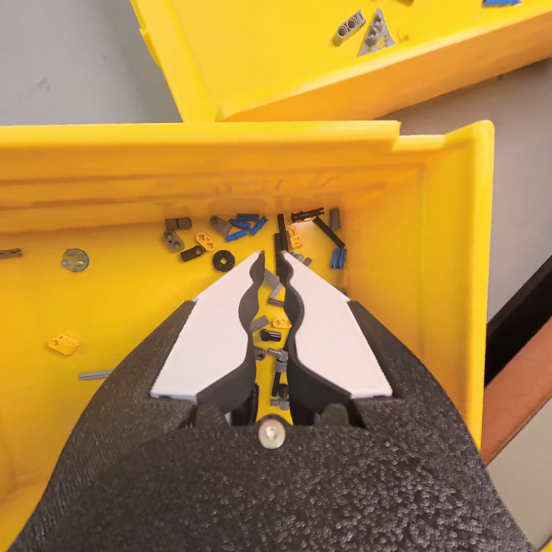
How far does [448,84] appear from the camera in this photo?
0.151 meters

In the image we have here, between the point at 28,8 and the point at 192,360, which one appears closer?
the point at 192,360

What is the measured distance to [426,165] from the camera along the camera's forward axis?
107mm

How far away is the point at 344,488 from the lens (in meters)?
0.044

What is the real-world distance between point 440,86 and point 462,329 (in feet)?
0.479

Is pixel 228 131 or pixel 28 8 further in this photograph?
pixel 28 8

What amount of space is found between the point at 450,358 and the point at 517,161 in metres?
0.202

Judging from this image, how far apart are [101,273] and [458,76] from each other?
0.247m

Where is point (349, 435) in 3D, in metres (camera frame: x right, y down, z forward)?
(0.015, 0.034, 0.051)

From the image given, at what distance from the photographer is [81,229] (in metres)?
0.158

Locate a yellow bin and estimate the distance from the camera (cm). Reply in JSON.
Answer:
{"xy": [454, 238], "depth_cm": 9.9}

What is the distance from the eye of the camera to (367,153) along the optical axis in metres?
0.092

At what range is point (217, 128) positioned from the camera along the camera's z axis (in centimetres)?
7.3

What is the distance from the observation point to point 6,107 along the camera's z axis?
0.482 feet

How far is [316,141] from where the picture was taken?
80mm

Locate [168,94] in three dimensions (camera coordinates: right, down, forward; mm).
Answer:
(-71, -119, 159)

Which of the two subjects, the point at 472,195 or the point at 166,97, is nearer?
the point at 472,195

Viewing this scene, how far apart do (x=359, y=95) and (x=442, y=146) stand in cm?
4.1
